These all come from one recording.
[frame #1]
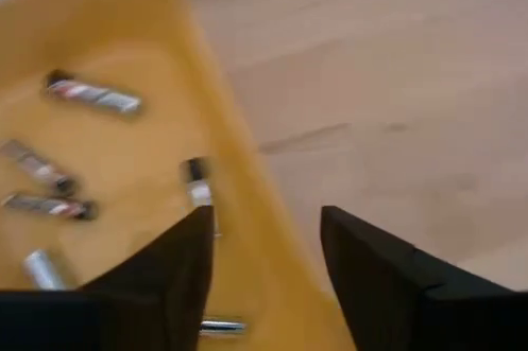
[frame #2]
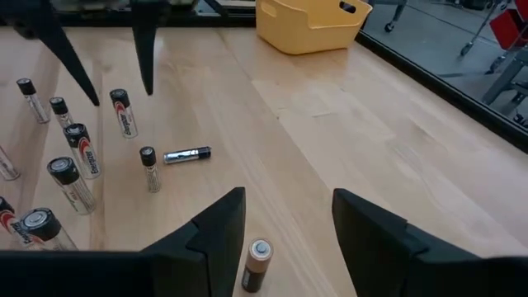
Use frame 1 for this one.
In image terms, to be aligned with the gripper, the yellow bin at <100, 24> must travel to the right.
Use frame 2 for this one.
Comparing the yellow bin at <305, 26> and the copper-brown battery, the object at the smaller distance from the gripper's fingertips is the copper-brown battery.
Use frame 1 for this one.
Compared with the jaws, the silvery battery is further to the left in the image.
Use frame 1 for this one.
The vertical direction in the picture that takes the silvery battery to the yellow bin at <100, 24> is up.
